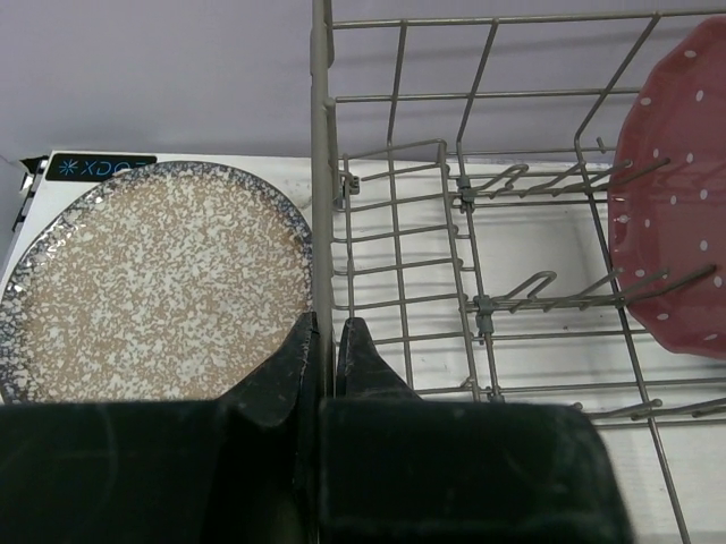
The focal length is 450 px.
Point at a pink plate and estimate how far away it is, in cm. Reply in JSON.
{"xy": [666, 223], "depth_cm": 31.5}
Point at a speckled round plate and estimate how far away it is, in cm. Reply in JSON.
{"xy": [170, 278], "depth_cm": 39.1}
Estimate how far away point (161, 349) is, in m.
0.367
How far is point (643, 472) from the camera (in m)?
0.327
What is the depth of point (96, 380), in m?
0.357
